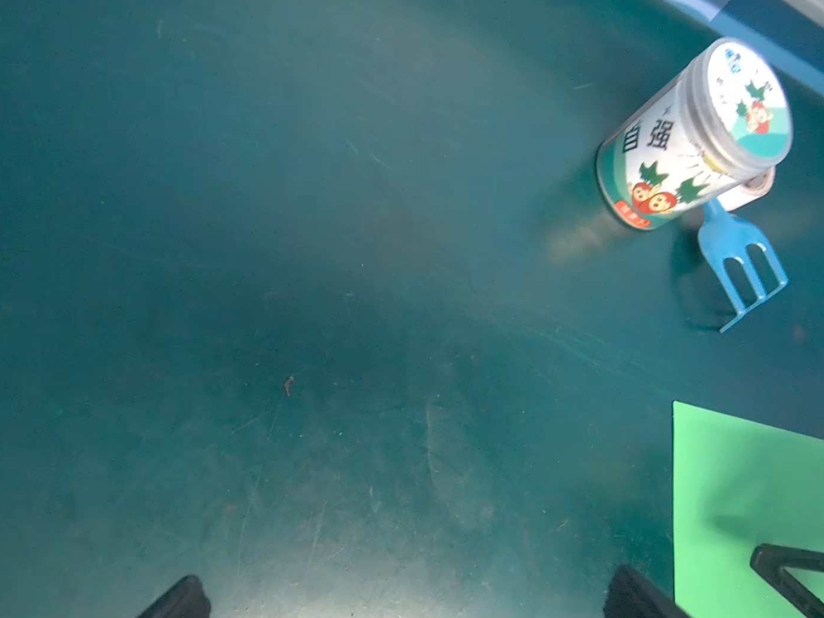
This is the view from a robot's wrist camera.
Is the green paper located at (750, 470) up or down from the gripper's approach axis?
Down
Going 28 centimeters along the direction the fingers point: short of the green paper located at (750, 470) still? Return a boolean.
false
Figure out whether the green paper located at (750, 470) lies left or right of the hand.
Right!
